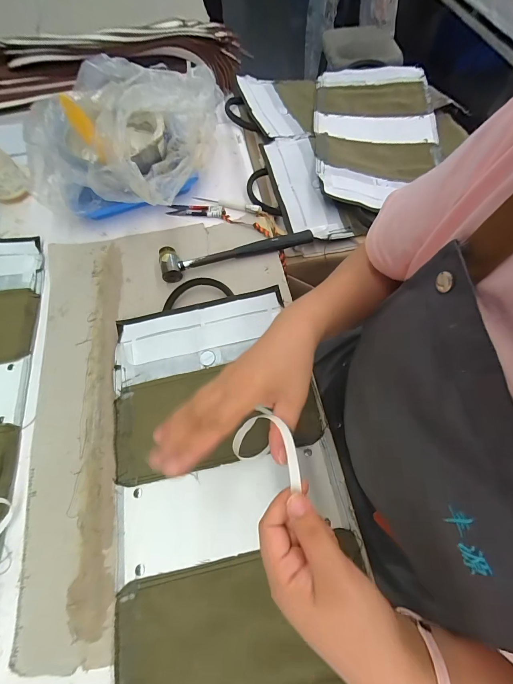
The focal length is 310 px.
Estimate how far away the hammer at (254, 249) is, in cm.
48.6
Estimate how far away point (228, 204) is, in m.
0.53
